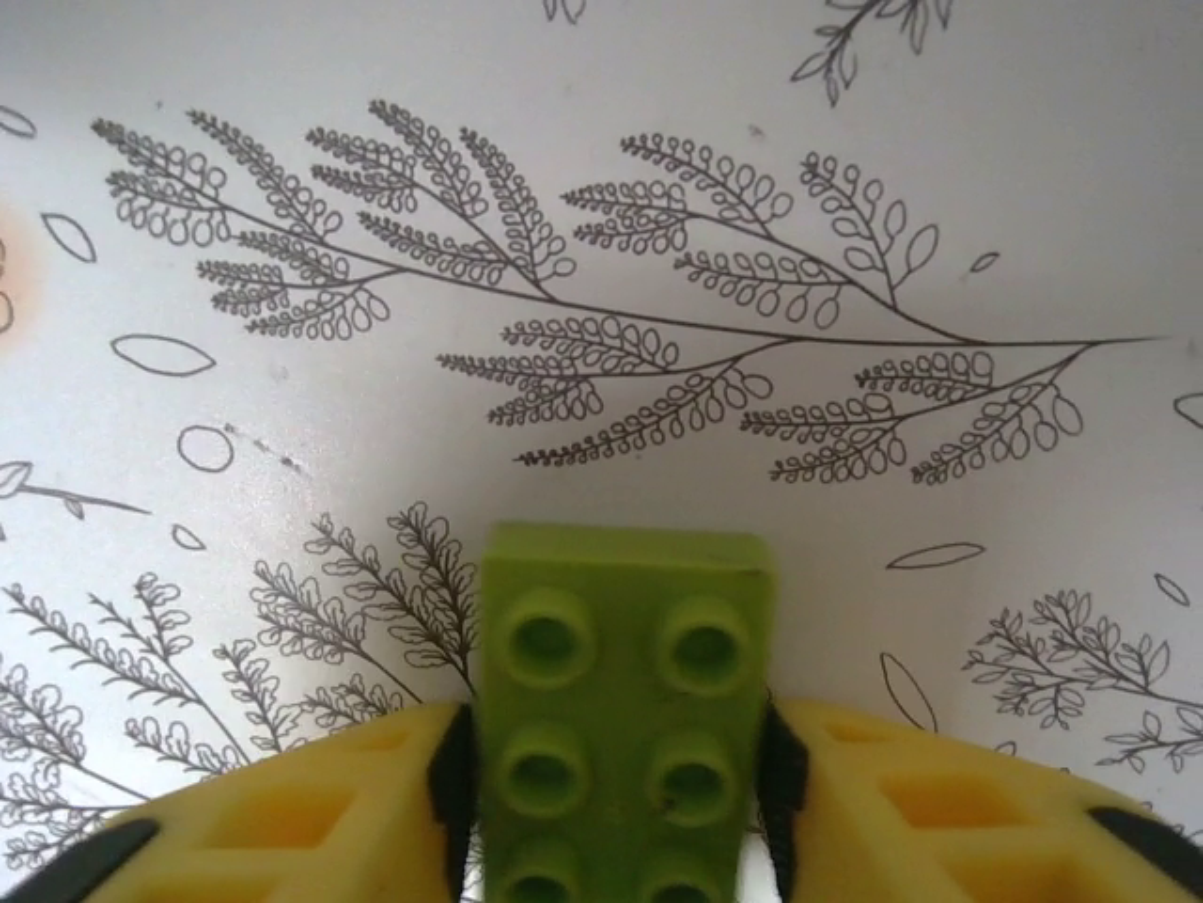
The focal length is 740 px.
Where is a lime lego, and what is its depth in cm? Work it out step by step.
Pixel: (624, 659)
Opposite edges: (475, 711), (762, 725)
Size in pixels = sqrt((762 - 475)**2 + (725 - 711)**2) = 287 px
True size ~ 3.2 cm
Distance = focal length * true size / size in pixels = 740 * 3.2 / 287 = 8.3 cm
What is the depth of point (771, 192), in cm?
7.5
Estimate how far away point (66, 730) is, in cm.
9.4
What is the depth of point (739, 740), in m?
0.081
